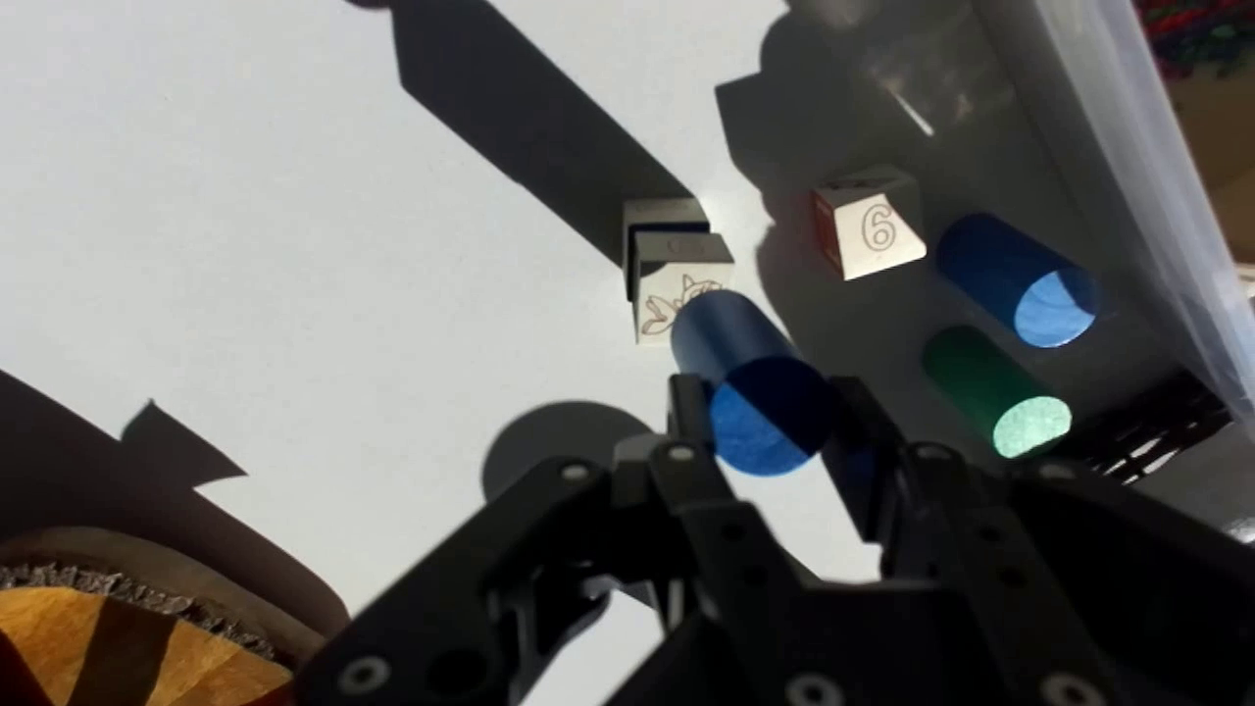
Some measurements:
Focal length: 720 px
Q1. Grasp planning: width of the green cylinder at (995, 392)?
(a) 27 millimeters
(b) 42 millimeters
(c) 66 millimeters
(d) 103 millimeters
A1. a

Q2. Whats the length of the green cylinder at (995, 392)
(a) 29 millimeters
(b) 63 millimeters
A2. b

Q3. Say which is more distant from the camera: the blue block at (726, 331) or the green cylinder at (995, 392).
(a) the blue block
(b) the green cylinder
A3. b

